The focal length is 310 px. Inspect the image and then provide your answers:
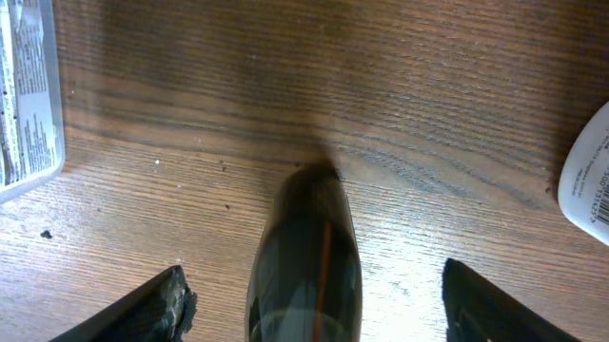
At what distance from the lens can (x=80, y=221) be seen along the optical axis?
0.16 metres

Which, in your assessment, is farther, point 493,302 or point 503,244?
point 503,244

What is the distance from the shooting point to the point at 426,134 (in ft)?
0.45

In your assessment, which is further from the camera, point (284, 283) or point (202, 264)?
point (202, 264)

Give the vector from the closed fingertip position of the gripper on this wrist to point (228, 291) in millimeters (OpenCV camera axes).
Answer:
(-40, 32, 76)

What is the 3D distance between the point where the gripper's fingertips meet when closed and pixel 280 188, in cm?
5.8

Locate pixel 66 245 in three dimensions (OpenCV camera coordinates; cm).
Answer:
(-12.9, 4.1, 16.7)

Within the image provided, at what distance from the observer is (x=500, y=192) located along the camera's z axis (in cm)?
14.4

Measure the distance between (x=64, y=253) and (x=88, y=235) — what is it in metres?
0.02

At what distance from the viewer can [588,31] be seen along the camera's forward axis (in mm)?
121

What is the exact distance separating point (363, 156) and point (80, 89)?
0.13 m

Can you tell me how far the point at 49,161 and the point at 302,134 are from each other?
0.11 meters

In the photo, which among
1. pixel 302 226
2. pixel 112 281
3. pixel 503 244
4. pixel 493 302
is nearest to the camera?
pixel 493 302

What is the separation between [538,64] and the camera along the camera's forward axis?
0.12m

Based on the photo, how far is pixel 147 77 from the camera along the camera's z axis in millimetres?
136

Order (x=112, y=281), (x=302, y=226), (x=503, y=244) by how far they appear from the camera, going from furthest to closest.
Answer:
(x=112, y=281), (x=503, y=244), (x=302, y=226)

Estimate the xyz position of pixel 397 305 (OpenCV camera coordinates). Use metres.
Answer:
(0.052, 0.074, 0.167)

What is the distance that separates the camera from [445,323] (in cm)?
8.2

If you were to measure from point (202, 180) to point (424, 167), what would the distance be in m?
0.11

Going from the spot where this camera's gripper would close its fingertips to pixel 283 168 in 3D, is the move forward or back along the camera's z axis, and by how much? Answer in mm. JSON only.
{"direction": "forward", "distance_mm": 51}

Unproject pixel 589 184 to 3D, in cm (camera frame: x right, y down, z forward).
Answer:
(11.4, 0.6, 12.2)

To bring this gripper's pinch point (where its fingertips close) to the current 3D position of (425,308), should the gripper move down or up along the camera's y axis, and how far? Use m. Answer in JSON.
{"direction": "down", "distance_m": 0.041}

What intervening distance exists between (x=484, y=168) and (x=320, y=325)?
0.369ft

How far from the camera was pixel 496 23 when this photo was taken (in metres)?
0.12

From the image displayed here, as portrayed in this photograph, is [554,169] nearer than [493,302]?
No

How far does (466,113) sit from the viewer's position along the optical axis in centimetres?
13.3

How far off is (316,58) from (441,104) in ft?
0.19
